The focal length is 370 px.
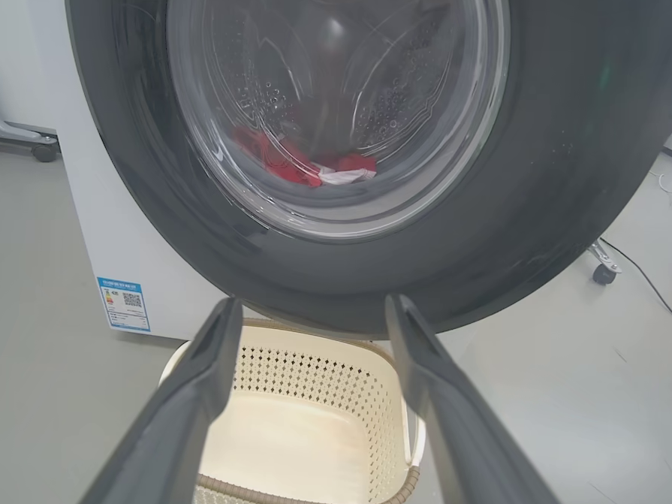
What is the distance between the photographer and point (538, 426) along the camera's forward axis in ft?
2.003

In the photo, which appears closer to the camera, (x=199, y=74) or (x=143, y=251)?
(x=199, y=74)

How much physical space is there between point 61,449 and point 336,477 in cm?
35.5

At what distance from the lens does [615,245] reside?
1.255 meters

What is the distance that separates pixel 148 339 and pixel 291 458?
308 mm

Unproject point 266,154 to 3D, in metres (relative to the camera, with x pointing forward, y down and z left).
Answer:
(0.423, -0.112, 0.078)

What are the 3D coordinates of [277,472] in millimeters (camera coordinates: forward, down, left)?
(460, 288, 74)

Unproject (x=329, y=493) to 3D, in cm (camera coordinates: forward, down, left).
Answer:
(45.3, 30.8, 0.6)

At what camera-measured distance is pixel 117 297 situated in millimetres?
515

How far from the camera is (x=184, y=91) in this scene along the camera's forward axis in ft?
1.185

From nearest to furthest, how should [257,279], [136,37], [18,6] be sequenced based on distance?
[136,37] → [257,279] → [18,6]

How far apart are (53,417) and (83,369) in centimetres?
8.2

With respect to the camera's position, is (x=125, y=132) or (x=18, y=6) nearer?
(x=125, y=132)

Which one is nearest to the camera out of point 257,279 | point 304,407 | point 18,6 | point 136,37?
point 136,37

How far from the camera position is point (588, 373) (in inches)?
29.12

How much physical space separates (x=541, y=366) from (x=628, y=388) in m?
0.176

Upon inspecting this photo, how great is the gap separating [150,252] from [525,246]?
42.3 cm

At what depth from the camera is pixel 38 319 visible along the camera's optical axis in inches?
22.45

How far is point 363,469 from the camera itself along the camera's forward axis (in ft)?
1.581

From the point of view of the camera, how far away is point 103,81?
1.013 ft

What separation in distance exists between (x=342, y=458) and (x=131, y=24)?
1.782ft

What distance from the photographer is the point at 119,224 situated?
1.458ft

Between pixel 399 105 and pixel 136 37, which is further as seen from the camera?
pixel 399 105
